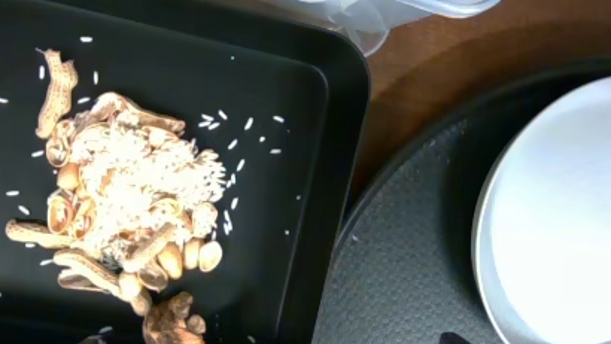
[request] quick check: the surface at (76, 127) or the surface at (564, 289) closer to cam?
A: the surface at (76, 127)
B: the surface at (564, 289)
[reply] A
[request] Depth estimate for the surface at (142, 221), please.
A: 1.145 m
B: 2.485 m
C: 0.243 m
D: 0.528 m
[reply] C
[request] i need the depth for the surface at (298, 207)
A: 0.272 m
B: 0.161 m
[reply] A
[request] Given 0.2 m, is the surface at (58, 167) nearer the camera than that?
A: Yes
B: No
[reply] B
[request] Give an estimate of the distance between the surface at (76, 127) and the surface at (58, 167).
A: 0.040 m
B: 0.119 m
C: 0.069 m
D: 0.023 m
[reply] D
[request] Along the viewing direction, how far away is the surface at (161, 40)?
A: 0.602 m
B: 0.935 m
C: 0.249 m
D: 0.387 m
[reply] C
[request] Camera distance of the surface at (3, 55)?
A: 0.117 m
B: 0.234 m
[reply] B
